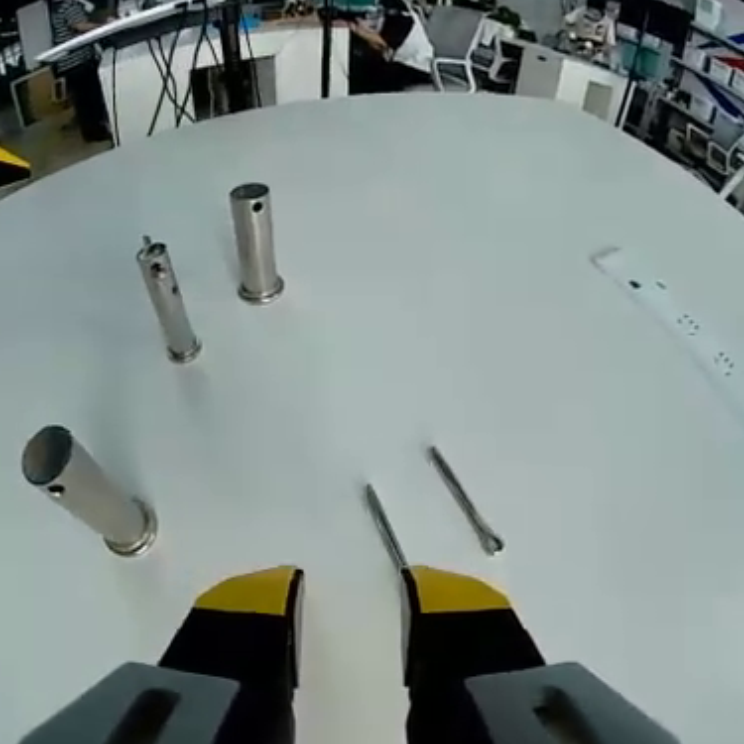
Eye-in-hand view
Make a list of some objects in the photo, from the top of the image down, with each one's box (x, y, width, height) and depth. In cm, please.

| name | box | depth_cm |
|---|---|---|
| office chair | [472, 18, 32, 65] | 238.9 |
| white cabinet | [516, 44, 109, 79] | 213.2 |

